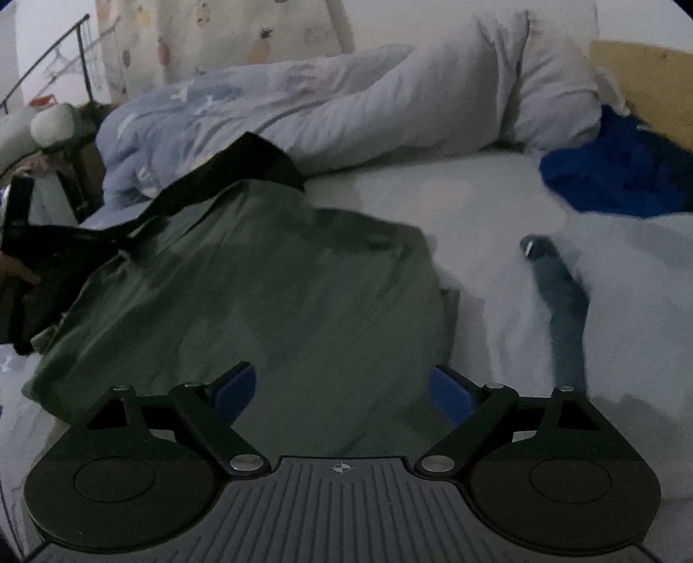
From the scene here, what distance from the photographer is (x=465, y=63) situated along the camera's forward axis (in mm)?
505

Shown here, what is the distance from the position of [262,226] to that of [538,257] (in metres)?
0.308

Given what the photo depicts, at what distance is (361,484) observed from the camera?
51 millimetres

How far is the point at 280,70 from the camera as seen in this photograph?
716mm

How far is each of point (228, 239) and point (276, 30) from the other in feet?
3.461

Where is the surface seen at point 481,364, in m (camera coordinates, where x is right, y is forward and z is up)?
(0.110, 0.239, -0.059)

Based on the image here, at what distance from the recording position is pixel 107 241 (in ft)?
1.516

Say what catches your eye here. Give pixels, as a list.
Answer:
- wooden headboard (650, 82)

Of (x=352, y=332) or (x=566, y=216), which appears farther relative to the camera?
(x=566, y=216)

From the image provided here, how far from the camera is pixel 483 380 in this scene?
226 mm

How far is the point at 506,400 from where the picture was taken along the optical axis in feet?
0.263

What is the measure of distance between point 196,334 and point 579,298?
1.136 feet

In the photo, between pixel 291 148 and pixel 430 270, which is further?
pixel 291 148

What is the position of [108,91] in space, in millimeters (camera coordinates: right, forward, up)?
(-1176, 1090, 993)

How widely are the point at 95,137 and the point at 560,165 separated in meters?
1.733

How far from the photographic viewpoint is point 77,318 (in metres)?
0.337

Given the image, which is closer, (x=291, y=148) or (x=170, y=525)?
(x=170, y=525)

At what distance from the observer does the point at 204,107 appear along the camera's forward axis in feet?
2.392
